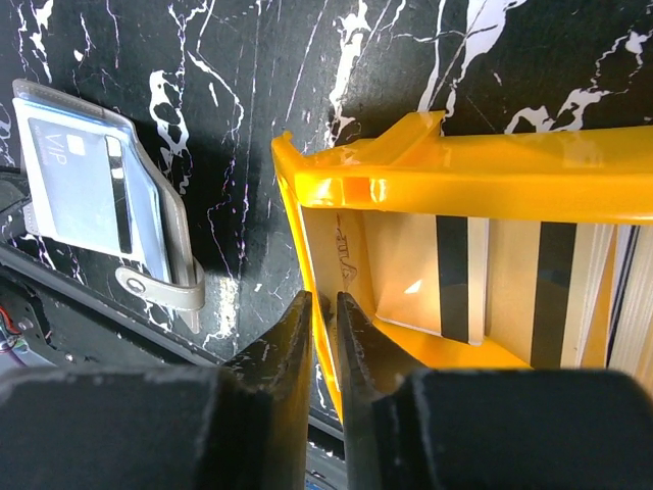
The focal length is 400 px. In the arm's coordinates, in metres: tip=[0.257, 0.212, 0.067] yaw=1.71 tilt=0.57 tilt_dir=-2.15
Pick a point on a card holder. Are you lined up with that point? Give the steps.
Card holder: at (144, 225)
Going straight down, the gripper lands at: (348, 274)
Gap right in the image ≈ -0.122 m
Gap up in the image ≈ -0.003 m
Image right, in the arm's axes = (cos(yaw), sin(yaw)) = (cos(1.71), sin(1.71)) = (-0.139, 0.990)
Image up, in the arm's axes = (-sin(yaw), cos(yaw)) = (-0.990, -0.139)
Move = gap right × image right + gap up × image up = -0.122 × (-0.139, 0.990) + (-0.003) × (-0.990, -0.139) = (0.020, -0.120) m
New position = tip + move = (0.257, 0.212) + (0.020, -0.120) = (0.277, 0.092) m
Length of the move = √(0.020² + (-0.120)²) = 0.122 m
Lined up (within 0.02 m)? 0.122 ≥ 0.02, so no
